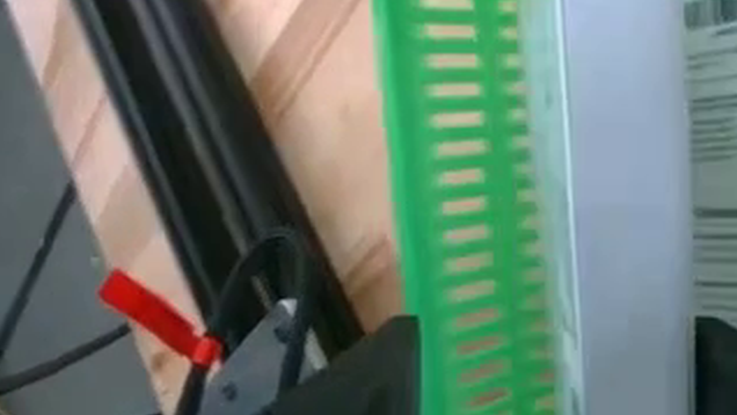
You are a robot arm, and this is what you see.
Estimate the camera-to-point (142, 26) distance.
Roughly 13.7 inches
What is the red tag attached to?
The red tag is attached to a black cable.
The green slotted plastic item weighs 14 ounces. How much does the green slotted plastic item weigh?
14 ounces
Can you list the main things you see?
Green slotted plastic item, black cables, red tag, black bars, wooden surface, pale smooth object
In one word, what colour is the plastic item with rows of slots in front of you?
Green
